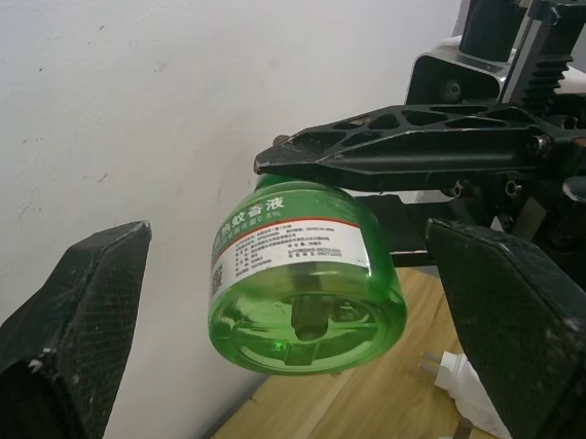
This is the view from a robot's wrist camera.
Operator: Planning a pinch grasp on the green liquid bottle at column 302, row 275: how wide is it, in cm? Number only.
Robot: 4.4
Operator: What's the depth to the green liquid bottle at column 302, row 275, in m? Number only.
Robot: 0.085
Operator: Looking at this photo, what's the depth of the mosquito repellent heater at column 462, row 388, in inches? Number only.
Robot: 11.8
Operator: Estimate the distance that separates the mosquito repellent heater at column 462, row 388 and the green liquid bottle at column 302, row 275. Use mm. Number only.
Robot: 289
